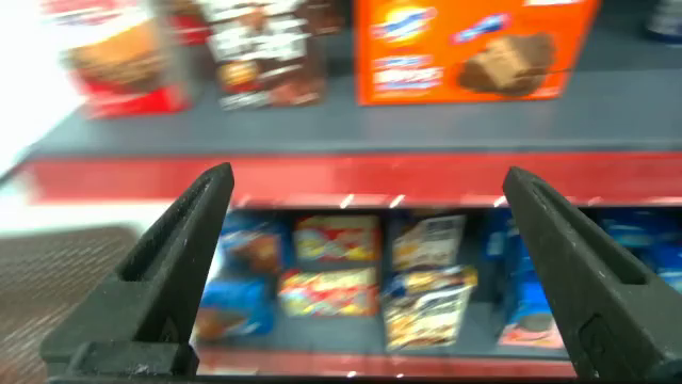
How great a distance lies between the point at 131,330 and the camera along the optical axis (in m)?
0.068

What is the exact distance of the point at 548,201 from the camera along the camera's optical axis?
4.15 inches

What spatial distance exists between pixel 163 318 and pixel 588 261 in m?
0.100

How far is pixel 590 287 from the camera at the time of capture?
0.081 m

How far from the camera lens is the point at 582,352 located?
0.085m

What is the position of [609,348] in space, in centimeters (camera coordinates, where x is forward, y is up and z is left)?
(7.6, -3.2, -5.9)

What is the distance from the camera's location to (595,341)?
80 mm

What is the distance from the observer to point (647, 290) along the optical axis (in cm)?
7.6

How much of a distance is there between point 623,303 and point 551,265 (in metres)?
0.025

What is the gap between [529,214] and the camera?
0.358 ft

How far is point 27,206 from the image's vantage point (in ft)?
0.911

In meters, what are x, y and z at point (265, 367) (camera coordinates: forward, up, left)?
(0.540, -0.256, 0.110)

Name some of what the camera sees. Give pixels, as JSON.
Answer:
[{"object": "orange box", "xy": [468, 48]}]

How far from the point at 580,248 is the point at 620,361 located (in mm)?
26

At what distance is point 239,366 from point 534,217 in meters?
0.548
